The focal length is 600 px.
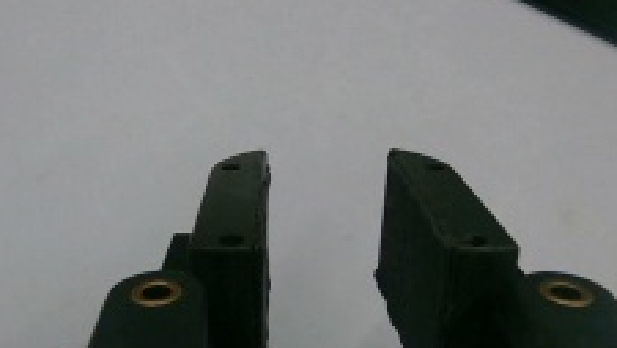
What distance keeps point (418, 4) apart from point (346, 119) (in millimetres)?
69

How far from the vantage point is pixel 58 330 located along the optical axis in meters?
0.137

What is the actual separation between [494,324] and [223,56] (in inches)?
5.92

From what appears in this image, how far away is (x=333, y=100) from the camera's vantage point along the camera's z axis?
7.70 inches

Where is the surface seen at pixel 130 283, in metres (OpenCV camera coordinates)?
(-0.023, 0.014, 0.076)

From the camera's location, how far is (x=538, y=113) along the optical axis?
19.9 centimetres

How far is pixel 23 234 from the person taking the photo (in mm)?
153

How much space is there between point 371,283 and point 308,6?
0.117 meters

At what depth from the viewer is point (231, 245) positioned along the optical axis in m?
0.081

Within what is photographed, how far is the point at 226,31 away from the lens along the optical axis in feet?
0.702

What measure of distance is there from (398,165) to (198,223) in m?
0.036

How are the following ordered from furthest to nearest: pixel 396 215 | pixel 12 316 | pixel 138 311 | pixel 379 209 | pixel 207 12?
1. pixel 207 12
2. pixel 379 209
3. pixel 12 316
4. pixel 396 215
5. pixel 138 311

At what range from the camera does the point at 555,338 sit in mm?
66

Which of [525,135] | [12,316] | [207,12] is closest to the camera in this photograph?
[12,316]

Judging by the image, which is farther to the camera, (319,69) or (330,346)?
(319,69)

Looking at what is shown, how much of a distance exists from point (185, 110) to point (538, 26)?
0.136m

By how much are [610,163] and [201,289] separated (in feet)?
0.511

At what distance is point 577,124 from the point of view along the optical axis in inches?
7.76

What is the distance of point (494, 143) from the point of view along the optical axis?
189 millimetres

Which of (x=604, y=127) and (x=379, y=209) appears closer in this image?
(x=379, y=209)

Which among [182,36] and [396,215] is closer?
[396,215]

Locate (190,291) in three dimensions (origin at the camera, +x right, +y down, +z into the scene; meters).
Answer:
(-0.015, 0.015, 0.075)

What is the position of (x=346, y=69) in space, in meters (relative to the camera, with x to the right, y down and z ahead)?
(0.013, -0.035, 0.205)
